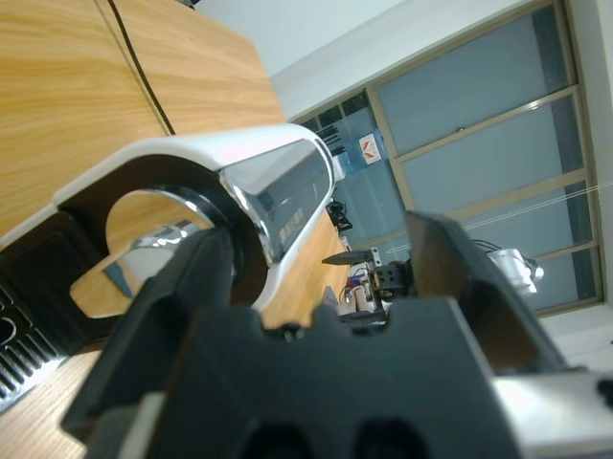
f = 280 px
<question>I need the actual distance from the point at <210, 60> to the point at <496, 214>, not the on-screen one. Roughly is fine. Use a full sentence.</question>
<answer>The direct distance between the point at <210, 60> and the point at <496, 214> works out to 288 cm.</answer>
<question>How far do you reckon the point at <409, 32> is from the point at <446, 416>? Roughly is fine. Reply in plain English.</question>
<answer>Straight-line distance, the point at <409, 32> to the point at <446, 416>: 265 cm.</answer>
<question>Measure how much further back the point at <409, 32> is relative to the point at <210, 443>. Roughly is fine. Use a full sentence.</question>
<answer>Seen from the camera, the point at <409, 32> lies further off than the point at <210, 443> by about 201 cm.</answer>
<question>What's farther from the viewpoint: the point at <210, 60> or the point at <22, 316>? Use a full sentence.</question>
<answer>Checking the point at <210, 60> against the point at <22, 316>, the farther from the camera turns out to be the point at <210, 60>.</answer>
